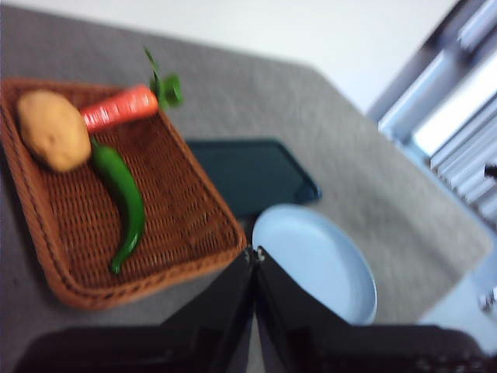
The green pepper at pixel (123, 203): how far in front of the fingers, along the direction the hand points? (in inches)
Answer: 9.5
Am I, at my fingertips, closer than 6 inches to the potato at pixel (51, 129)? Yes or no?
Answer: no
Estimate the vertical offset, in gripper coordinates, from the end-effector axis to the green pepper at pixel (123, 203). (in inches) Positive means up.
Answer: -3.2
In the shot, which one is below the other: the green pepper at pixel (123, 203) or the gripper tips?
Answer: the gripper tips
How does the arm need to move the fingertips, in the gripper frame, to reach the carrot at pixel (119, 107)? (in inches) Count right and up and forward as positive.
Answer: [-6.7, 0.4, 13.2]
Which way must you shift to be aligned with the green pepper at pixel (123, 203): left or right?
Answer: left
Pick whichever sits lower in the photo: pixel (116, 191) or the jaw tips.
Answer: the jaw tips
